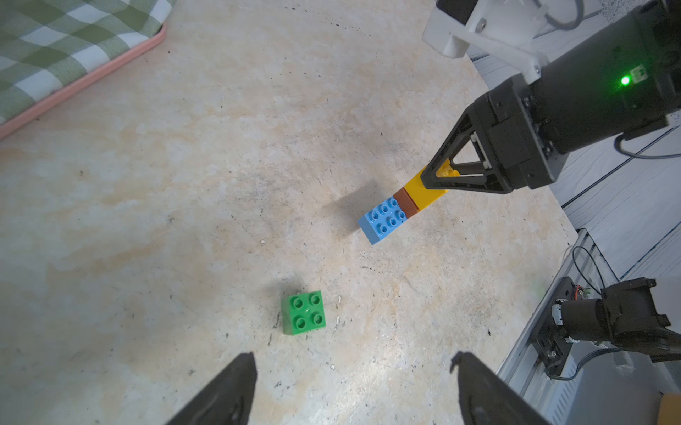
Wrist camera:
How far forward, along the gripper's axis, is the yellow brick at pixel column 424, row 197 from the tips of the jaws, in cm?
~18.1 centimeters
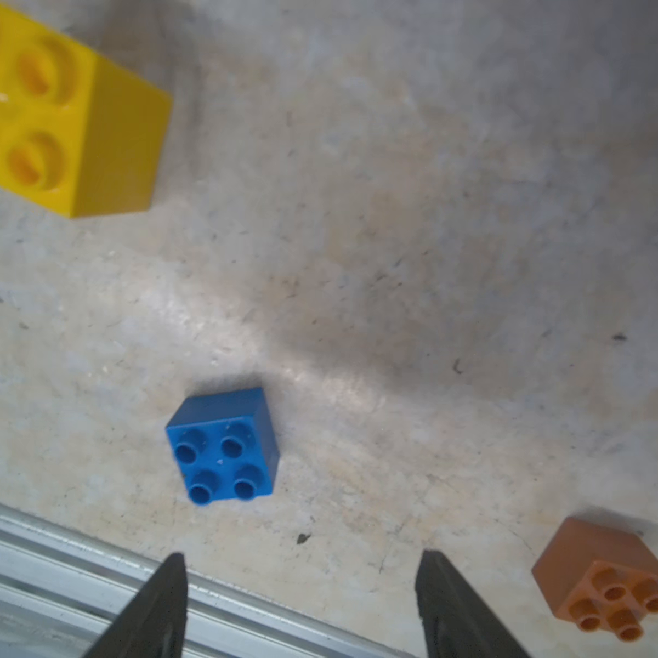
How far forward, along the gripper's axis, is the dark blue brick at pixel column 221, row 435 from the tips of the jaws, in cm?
~3.4 centimeters
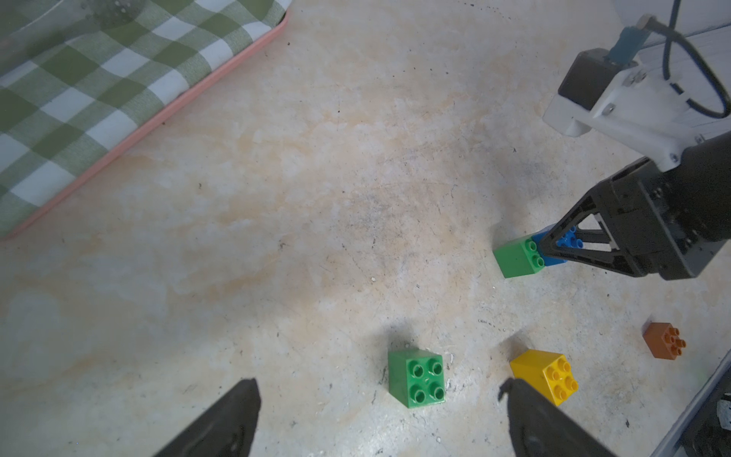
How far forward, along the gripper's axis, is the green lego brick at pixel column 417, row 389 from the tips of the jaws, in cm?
~5.7 centimeters
